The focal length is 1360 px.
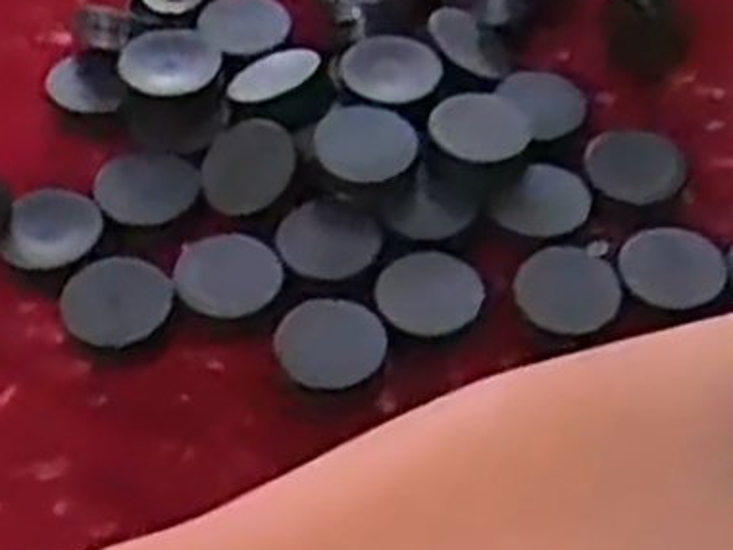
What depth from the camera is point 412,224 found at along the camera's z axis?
424mm

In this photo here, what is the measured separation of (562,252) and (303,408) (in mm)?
95

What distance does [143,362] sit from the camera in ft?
1.292

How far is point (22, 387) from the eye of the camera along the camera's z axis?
1.306 feet

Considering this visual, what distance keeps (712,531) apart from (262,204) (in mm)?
187

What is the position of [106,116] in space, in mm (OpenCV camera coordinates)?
(-85, -52, 456)

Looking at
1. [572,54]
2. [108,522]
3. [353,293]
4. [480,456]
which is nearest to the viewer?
[480,456]

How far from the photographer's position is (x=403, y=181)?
429 mm

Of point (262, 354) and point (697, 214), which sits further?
point (697, 214)

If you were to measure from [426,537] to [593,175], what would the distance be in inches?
7.08

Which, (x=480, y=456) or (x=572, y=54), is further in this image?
(x=572, y=54)

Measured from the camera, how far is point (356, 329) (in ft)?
1.318

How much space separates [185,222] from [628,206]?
0.458 ft

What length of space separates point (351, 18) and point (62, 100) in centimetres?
10.1

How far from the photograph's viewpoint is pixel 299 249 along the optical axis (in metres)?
0.419

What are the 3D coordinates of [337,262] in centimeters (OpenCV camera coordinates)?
(-0.9, -0.4, 41.7)

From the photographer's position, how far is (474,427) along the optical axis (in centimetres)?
31.5

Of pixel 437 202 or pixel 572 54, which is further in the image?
pixel 572 54

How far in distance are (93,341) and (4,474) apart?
0.155ft

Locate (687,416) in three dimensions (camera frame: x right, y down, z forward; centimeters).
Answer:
(7.5, 3.3, 31.4)

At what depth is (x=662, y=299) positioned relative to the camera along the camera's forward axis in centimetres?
41.4

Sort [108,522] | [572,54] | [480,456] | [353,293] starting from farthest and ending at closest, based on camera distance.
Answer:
[572,54], [353,293], [108,522], [480,456]

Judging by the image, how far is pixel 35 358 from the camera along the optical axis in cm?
40.3
